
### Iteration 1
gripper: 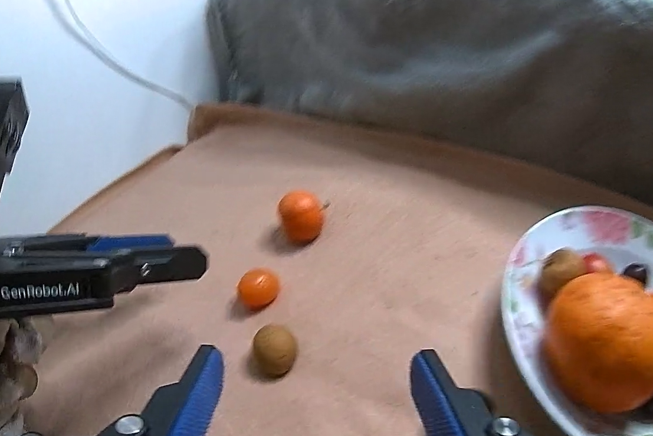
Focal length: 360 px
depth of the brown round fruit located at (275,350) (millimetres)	186

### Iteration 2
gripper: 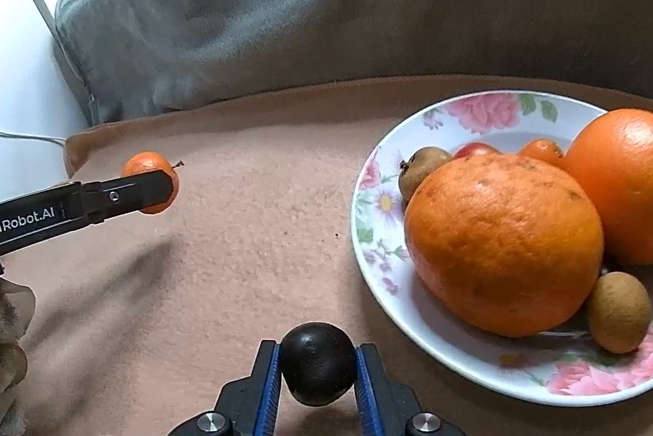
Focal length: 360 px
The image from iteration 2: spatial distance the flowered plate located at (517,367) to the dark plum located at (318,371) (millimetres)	65
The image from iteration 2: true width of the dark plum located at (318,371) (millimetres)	24
